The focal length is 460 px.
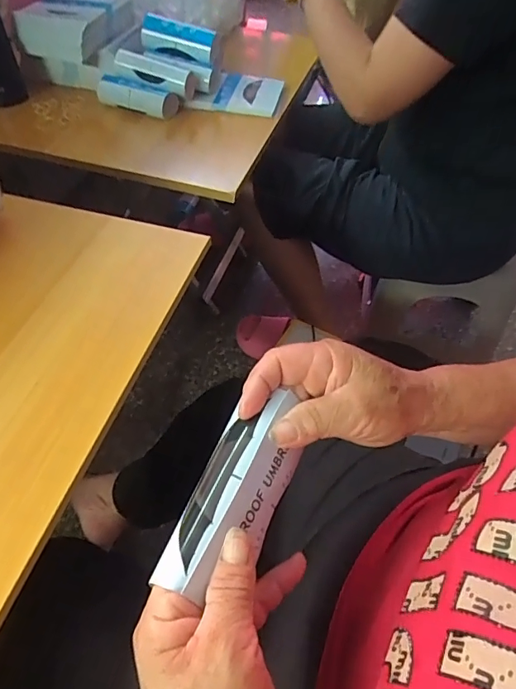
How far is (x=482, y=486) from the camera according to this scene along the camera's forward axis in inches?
8.87

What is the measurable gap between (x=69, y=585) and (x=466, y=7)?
76.9 centimetres

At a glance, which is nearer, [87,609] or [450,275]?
[87,609]

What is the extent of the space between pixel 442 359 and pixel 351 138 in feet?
1.881

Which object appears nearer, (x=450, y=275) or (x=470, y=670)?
(x=470, y=670)

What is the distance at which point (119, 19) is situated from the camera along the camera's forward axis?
754 mm

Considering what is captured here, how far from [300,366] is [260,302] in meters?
1.104

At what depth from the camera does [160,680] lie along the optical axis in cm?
18.5

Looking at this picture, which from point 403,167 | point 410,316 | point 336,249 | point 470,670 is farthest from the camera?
point 410,316

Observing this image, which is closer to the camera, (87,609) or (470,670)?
(470,670)

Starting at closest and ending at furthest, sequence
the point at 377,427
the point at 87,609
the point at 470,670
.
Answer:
the point at 470,670, the point at 377,427, the point at 87,609

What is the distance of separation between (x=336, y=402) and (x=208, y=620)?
4.80 inches

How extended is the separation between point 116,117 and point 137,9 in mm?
218

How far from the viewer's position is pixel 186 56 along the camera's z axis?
2.452 ft

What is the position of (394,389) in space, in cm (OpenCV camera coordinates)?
(7.8, 2.6, 26.5)

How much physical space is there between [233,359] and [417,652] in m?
0.936

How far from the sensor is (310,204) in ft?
2.674

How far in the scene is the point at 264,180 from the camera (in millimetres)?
812

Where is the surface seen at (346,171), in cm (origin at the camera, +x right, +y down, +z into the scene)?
(15.0, -29.5, 78.5)

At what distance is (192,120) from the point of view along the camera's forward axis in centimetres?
77.9

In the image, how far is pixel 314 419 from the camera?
0.253 metres

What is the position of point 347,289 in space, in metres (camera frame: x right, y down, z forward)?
(0.256, -0.157, 1.313)

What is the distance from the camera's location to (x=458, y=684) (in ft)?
0.512
